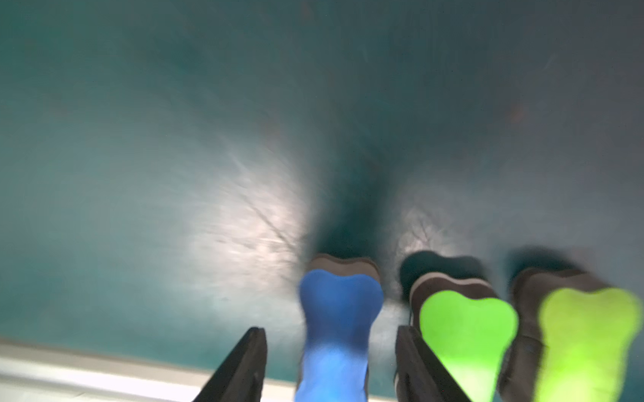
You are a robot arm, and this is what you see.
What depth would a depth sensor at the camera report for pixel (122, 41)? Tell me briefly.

Approximately 11.9 centimeters.

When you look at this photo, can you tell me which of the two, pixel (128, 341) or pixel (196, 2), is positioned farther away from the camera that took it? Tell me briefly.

I think pixel (128, 341).

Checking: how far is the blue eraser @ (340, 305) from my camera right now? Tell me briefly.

It's about 11.1 centimeters away.

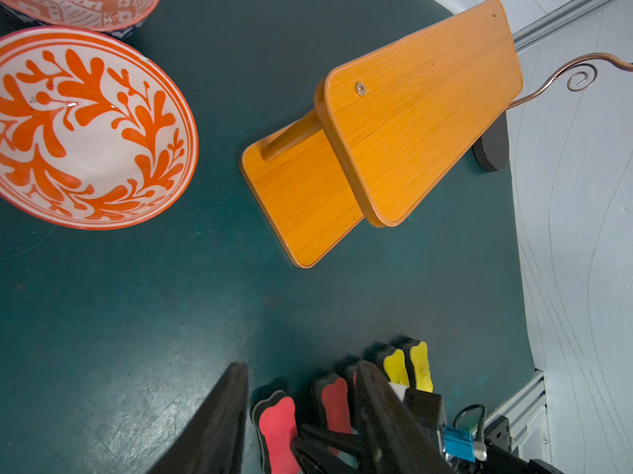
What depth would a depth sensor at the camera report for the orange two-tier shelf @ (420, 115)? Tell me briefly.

Approximately 19.0 centimeters.

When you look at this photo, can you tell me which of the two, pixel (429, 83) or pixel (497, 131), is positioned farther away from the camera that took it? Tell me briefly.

I think pixel (497, 131).

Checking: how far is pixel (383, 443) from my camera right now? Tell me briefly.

It's about 6.9 centimeters away.

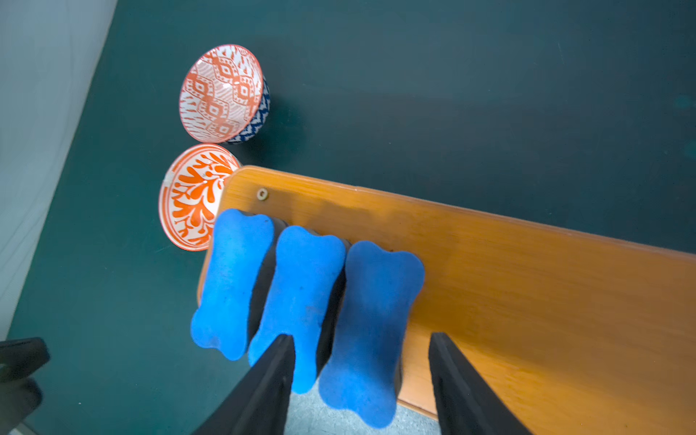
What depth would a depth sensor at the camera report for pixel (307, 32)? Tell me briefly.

Approximately 35.1 centimeters.

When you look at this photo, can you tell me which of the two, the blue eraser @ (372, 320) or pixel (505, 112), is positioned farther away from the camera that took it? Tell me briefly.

I think pixel (505, 112).

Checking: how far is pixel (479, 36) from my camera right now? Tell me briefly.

It's about 29.1 centimeters away.

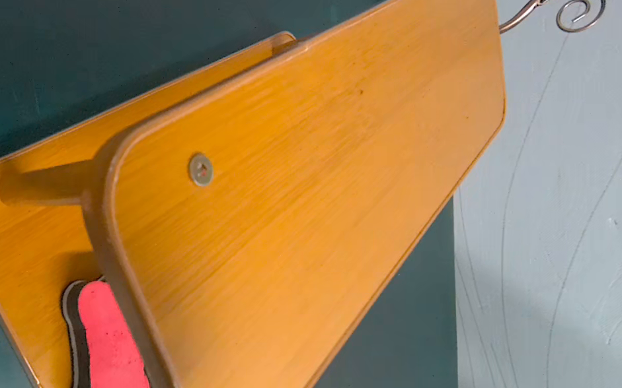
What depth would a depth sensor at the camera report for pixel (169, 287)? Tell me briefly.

Approximately 10.1 centimeters.

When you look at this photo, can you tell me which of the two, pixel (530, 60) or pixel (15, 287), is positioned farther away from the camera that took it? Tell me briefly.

I think pixel (530, 60).

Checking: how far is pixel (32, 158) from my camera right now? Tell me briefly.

It's about 19.8 centimeters away.

